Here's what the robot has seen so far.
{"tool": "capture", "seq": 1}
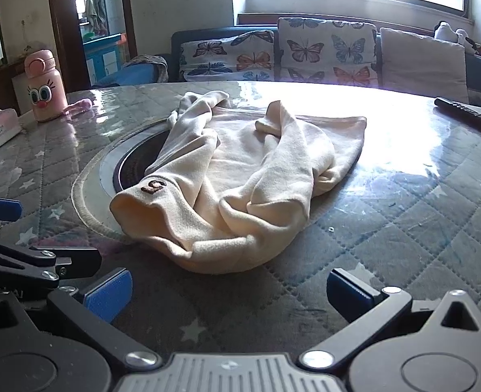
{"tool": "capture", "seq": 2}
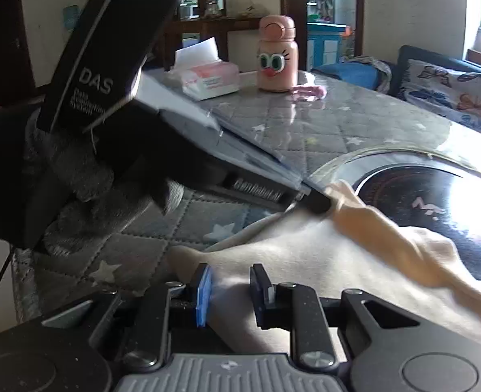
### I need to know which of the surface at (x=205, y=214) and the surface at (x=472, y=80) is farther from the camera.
the surface at (x=472, y=80)

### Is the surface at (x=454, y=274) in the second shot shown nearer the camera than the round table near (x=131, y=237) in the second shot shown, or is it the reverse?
the surface at (x=454, y=274) in the second shot shown

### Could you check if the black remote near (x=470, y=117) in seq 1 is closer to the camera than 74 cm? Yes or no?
yes

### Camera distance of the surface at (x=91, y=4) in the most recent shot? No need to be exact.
8 cm

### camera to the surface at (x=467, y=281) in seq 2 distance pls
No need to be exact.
16 cm

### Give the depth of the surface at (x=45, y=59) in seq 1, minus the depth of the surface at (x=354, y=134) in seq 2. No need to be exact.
8 cm

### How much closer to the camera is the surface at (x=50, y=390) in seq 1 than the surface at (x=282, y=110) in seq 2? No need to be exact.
44 cm

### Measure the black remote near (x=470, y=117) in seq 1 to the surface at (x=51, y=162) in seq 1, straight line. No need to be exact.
73 cm

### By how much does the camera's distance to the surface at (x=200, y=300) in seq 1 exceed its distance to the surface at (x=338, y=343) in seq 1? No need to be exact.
13 cm

